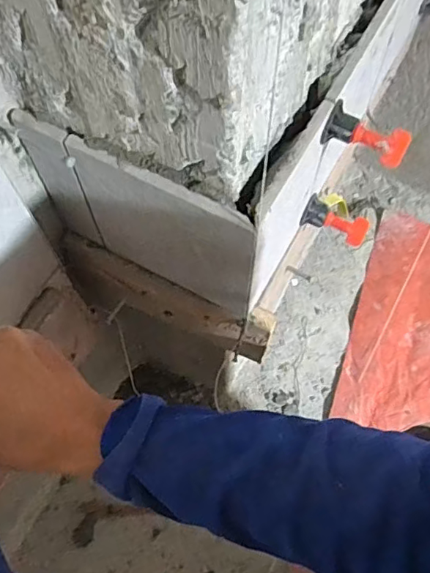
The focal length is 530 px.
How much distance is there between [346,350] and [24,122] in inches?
24.90

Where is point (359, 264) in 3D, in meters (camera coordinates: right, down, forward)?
(0.248, -0.036, 0.916)

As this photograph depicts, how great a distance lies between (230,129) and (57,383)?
175 millimetres

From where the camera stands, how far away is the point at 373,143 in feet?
1.300

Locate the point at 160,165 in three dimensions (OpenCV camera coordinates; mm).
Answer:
(-37, -80, 360)

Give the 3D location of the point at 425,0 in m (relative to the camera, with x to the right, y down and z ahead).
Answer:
(0.226, -0.305, 0.601)

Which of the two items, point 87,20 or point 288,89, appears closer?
point 87,20

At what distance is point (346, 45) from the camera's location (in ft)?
1.360

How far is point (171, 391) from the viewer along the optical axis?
83.0cm

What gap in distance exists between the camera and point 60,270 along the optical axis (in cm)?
50.3

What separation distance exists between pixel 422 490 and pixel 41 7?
1.042 ft

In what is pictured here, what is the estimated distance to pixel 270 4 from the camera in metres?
0.269

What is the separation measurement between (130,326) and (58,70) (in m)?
0.538

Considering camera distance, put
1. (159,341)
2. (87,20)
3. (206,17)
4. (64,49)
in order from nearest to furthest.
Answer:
1. (206,17)
2. (87,20)
3. (64,49)
4. (159,341)

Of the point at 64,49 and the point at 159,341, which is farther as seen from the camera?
the point at 159,341

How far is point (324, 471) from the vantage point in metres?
0.272

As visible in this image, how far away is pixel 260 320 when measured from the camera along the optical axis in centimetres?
47.3

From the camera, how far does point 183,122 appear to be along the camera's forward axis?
0.316 m

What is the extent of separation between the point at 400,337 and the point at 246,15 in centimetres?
71.1

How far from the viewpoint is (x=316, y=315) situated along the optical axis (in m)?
0.878

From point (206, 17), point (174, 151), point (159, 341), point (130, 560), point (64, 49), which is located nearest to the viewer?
point (206, 17)

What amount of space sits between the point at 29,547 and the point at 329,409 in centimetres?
48.8
